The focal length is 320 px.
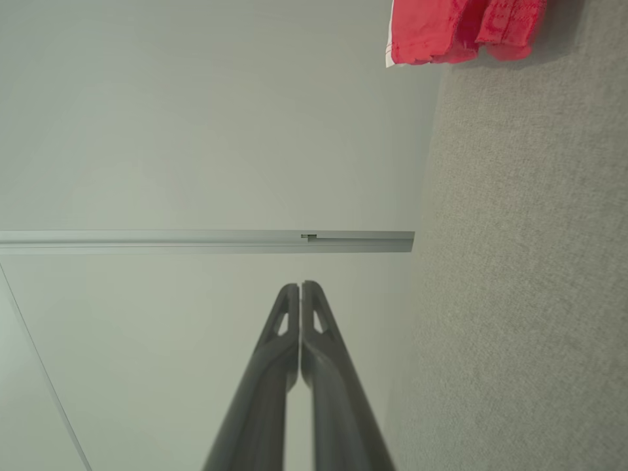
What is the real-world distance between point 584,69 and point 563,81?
0.045ft

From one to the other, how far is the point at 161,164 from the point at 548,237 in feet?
2.254

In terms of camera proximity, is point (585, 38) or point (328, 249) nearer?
point (585, 38)

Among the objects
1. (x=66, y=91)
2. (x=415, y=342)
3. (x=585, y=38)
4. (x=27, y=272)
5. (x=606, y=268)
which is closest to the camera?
(x=606, y=268)

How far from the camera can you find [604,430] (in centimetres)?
13.6

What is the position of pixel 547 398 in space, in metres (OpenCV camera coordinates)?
(0.124, 0.086, 0.169)

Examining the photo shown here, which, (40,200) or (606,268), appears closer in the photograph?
(606,268)

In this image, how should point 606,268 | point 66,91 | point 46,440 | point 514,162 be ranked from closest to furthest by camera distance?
point 606,268 < point 514,162 < point 66,91 < point 46,440

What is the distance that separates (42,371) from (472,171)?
3.819 ft

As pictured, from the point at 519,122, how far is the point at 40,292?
40.27 inches

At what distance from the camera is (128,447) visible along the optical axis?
0.957 m

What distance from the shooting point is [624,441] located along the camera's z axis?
12.7cm

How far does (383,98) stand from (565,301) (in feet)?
1.873

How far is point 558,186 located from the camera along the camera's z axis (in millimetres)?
177

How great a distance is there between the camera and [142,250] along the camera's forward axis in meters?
0.745

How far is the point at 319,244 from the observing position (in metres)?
0.760

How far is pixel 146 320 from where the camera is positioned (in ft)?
2.651

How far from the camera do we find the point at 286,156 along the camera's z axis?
2.233ft

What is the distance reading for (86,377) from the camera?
85.9 centimetres

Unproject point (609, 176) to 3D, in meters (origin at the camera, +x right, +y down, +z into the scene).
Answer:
(0.130, -0.026, 0.148)

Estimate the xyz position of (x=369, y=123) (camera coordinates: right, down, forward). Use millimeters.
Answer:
(107, -221, 666)

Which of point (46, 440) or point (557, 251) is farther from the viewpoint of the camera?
point (46, 440)

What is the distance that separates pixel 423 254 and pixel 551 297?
0.201m
